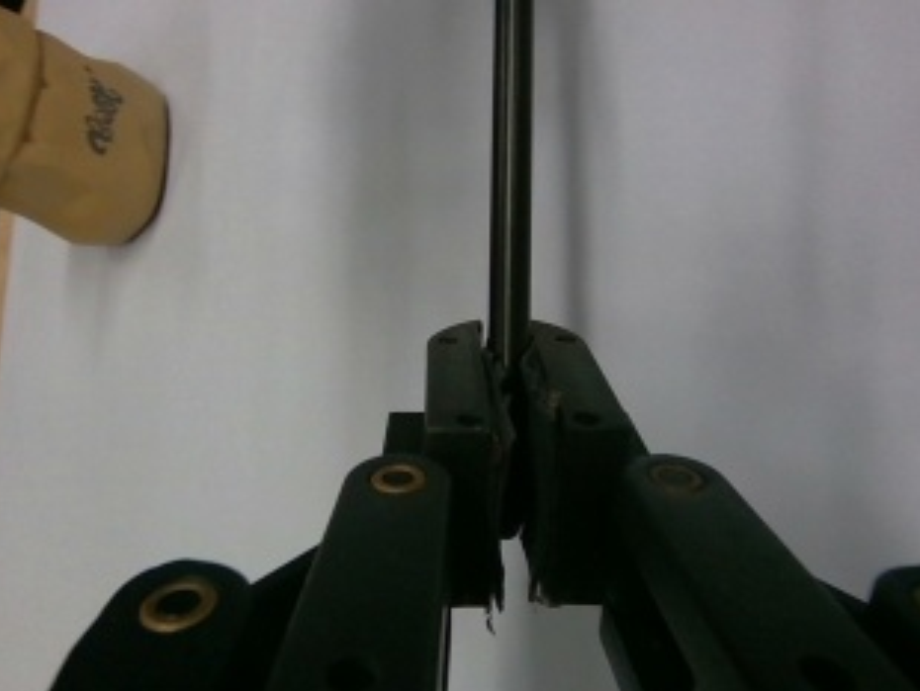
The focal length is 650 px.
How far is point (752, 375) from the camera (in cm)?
13.3
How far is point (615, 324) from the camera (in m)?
0.153
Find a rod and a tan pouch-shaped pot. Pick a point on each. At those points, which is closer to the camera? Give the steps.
Rod: at (511, 117), depth ≈ 10.3 cm
Tan pouch-shaped pot: at (66, 146), depth ≈ 26.0 cm
Depths: 10.3 < 26.0
Closer: rod
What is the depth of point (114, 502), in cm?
28.2
